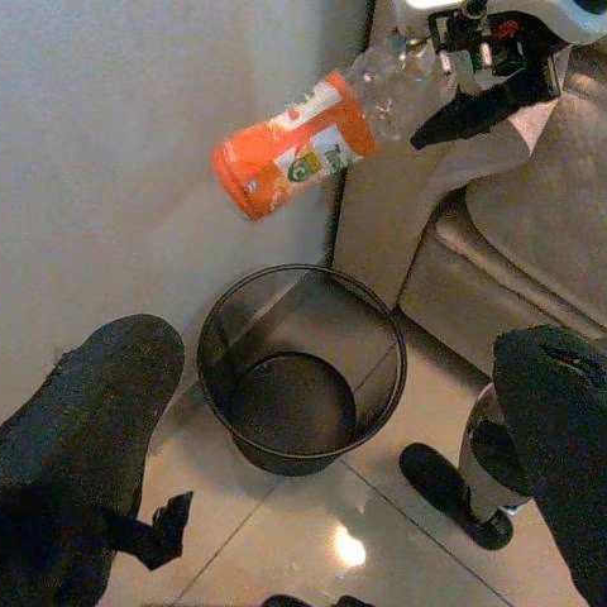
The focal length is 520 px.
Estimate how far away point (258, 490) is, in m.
0.78
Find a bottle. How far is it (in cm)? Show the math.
Pixel: (367, 106)
Opposite edges: (312, 90), (356, 159)
Apparent size = √((356 − 312)² + (159 − 90)²) = 82 px
Actual size ≈ 4.9 cm
Depth = focal length × actual size / apparent size = 520 × 4.9 / 82 = 31.1 cm
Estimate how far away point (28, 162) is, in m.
0.34
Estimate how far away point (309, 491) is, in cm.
78.2
